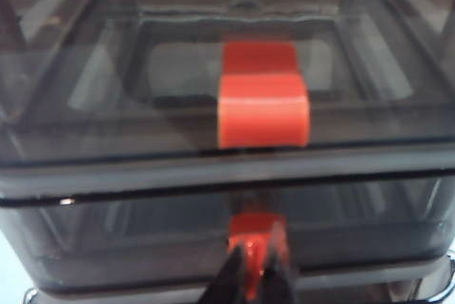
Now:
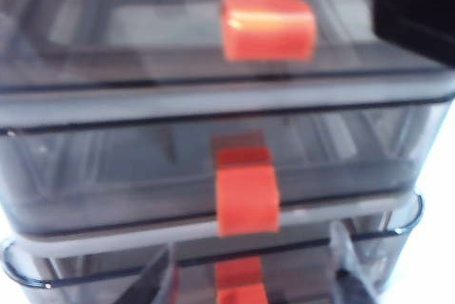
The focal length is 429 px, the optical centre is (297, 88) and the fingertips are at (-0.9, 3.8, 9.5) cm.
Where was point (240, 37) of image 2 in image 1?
[227, 123]
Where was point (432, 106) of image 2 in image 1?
out of view
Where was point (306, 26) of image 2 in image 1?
[298, 110]
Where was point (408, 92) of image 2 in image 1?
[428, 162]
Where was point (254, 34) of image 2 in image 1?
[241, 121]
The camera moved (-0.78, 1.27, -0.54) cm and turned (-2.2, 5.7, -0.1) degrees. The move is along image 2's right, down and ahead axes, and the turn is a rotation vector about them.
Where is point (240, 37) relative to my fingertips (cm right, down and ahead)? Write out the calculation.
In image 1: (227, 123)
Lens distortion: small
Corrected for the turn = (227, 123) rotated by (2.2, -5.7, 0.1) degrees = (182, 107)
Shift in y = 107 - 37 = 70 px
Pixels from centre = 107 - 88 = 19 px
Depth = (focal length * move down - pixels from centre * move ahead) / shift = (429 * 1.27 - 19 * (-0.54)) / 70 = (544.83 - (-10.26)) / 70 = 555.09 / 70 = 7.9 cm
Right of the camera = (x - centre x) * depth / focal length = (240 - 297) * 7.9 / 429 = -1.0 cm
Down from the camera = (y - centre y) * depth / focal length = (37 - 88) * 7.9 / 429 = -0.9 cm
From the fingertips = (right, down, depth) - fingertips = (-1.0, -0.9, 7.9) - (-0.9, 3.8, 9.5) = (-0.1, -4.7, -1.6) cm
Between the fingers? no
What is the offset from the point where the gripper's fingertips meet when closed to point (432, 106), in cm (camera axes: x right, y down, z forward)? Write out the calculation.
In image 1: out of view, so can't triangulate
Estimated depth ~ 11.9 cm
Right of the camera = (x - centre x) * depth / focal length = (432 - 297) * 11.9 / 429 = 3.7 cm
Down from the camera = (y - centre y) * depth / focal length = (106 - 88) * 11.9 / 429 = 0.5 cm
From the fingertips = (right, down, depth) - fingertips = (3.7, 0.5, 11.9) - (-0.9, 3.8, 9.5) = (4.6, -3.3, 2.4) cm
Between the fingers? no
